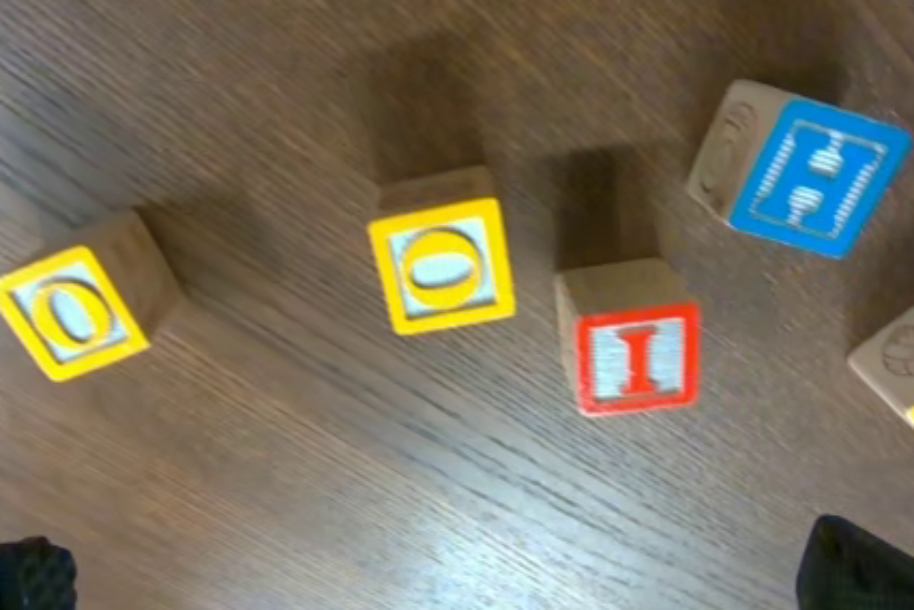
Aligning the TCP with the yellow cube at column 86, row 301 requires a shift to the left.
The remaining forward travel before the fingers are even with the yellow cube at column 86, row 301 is 83 millimeters.
